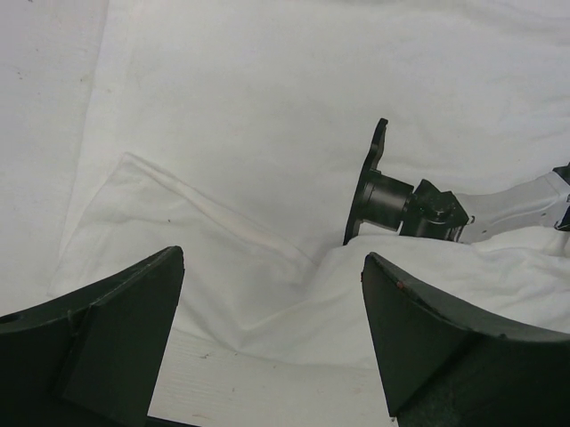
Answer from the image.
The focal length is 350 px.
Input: Tell me the distance from the viewpoint to the white t-shirt seen at 268,107. Answer in a sentence.
Output: The camera's distance to the white t-shirt seen at 268,107 comes out to 9.8 inches.
Input: Any idea how far the surface at 36,47 is from the white t-shirt seen at 268,107? Answer in a sentence.
Output: The straight-line distance between the surface at 36,47 and the white t-shirt seen at 268,107 is 6.1 inches.
Input: Depth of the surface at 245,181 from the viewer? Answer in a sentence.
Output: The surface at 245,181 has a depth from the camera of 10.2 inches.
Input: Checking: how far is the surface at 245,181 from the surface at 91,144? Answer in a sentence.
Output: The Euclidean distance from the surface at 245,181 to the surface at 91,144 measures 4.3 inches.
Input: the surface at 166,298 further than 2.5 inches from cam
Answer yes or no.
Output: Yes
